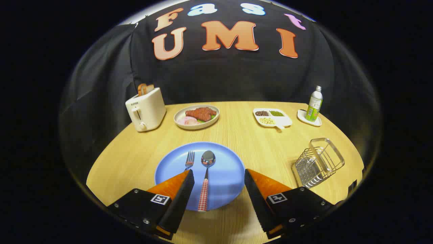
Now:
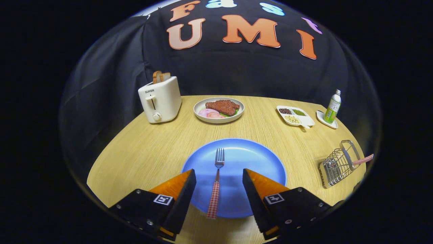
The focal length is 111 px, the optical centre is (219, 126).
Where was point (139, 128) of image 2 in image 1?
[129, 136]
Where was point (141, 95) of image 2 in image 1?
[128, 107]
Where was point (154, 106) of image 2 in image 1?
[140, 117]
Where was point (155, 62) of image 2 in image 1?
[143, 73]
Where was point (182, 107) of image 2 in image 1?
[165, 116]
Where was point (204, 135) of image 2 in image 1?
[181, 140]
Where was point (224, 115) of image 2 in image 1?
[201, 121]
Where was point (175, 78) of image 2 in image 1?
[158, 89]
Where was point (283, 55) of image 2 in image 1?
[262, 57]
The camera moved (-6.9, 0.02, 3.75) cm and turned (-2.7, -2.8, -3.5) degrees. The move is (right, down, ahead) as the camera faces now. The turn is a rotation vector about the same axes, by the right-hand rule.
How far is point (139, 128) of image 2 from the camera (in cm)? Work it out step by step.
Same point in image 1: (129, 136)
Lens distortion: too large to triangulate
Estimated depth ≈ 36.3 cm
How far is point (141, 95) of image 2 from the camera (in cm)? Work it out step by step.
Same point in image 1: (128, 107)
Lens distortion: too large to triangulate
Estimated depth ≈ 30.0 cm
